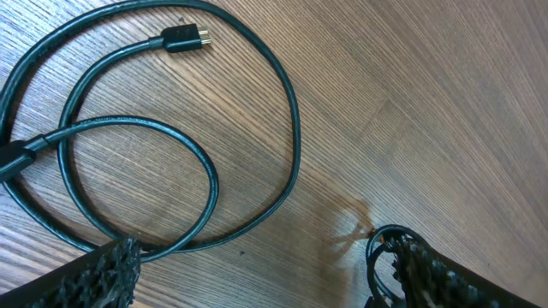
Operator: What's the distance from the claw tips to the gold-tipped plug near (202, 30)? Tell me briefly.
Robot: About 14.4 centimetres straight-line.
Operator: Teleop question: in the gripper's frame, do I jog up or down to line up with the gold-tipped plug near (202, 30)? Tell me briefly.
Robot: Move up.
